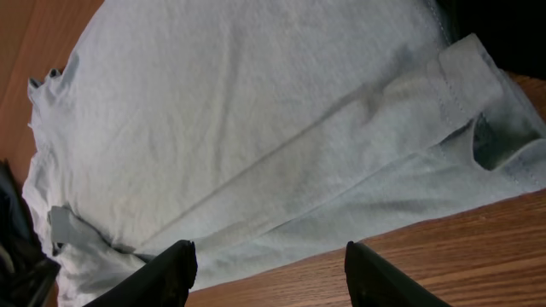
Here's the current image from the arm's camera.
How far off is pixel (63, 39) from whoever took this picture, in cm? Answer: 37.1 centimeters
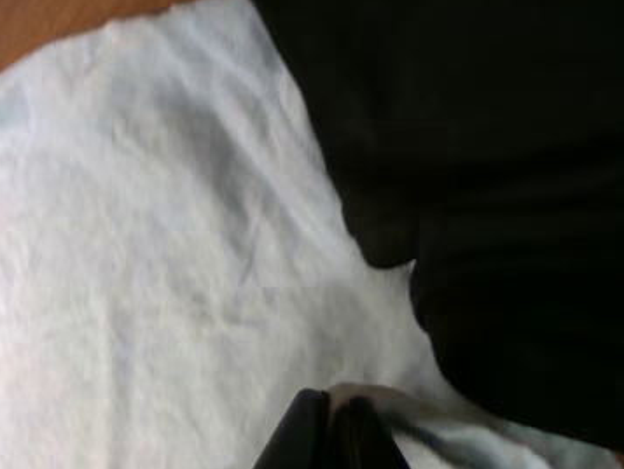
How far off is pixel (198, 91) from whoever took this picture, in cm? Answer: 19.5 centimeters
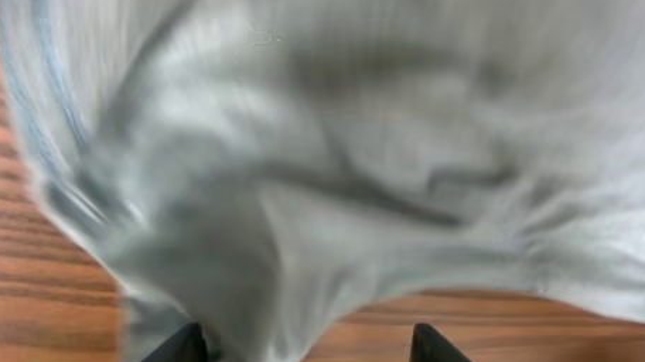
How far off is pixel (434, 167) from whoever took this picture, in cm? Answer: 15.7 centimeters
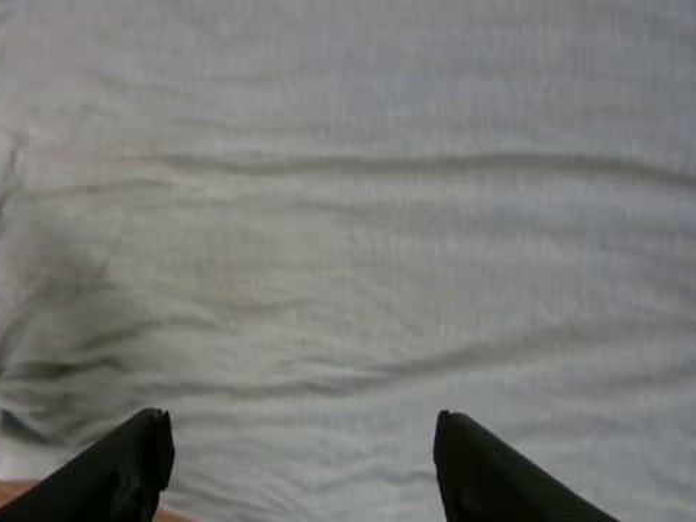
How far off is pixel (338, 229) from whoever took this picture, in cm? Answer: 26.1 centimeters
